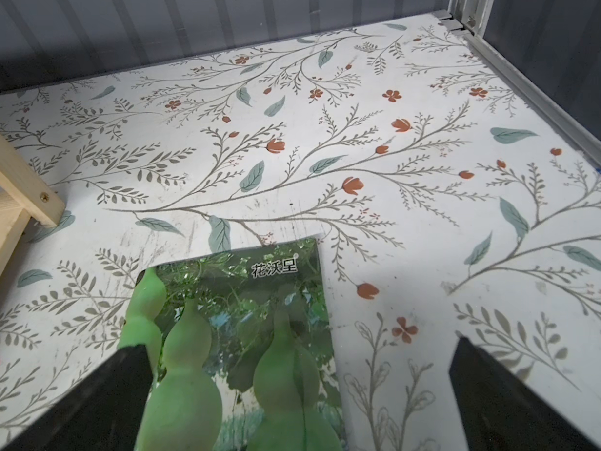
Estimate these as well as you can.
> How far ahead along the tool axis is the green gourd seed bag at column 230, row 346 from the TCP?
Approximately 0.057 m.
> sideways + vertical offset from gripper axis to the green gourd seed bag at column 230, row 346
Shift 0.040 m to the left and 0.067 m down.
